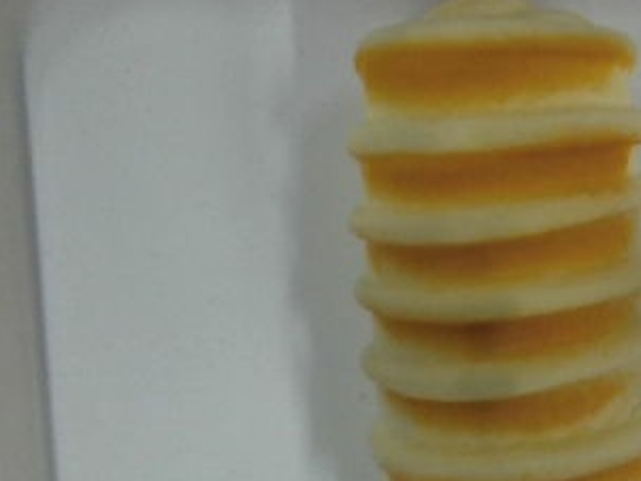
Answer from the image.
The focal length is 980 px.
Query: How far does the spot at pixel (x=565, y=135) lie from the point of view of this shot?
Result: 18.1 cm
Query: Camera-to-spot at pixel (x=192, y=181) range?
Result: 23.3 cm
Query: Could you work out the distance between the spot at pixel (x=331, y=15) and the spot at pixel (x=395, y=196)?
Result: 5.1 cm
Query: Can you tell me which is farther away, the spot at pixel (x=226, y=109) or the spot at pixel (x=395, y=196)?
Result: the spot at pixel (x=226, y=109)
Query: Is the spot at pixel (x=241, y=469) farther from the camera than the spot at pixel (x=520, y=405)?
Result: yes
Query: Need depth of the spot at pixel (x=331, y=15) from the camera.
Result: 22.0 cm
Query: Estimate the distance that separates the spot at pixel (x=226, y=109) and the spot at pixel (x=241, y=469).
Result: 8.8 cm
